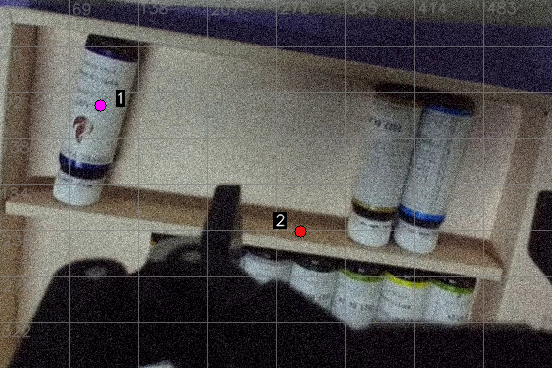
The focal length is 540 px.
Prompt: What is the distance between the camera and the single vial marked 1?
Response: 24.2 centimeters.

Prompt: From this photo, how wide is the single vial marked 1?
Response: 2.3 centimeters.

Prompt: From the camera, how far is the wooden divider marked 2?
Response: 26.9 centimeters.

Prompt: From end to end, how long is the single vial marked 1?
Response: 8.0 centimeters.

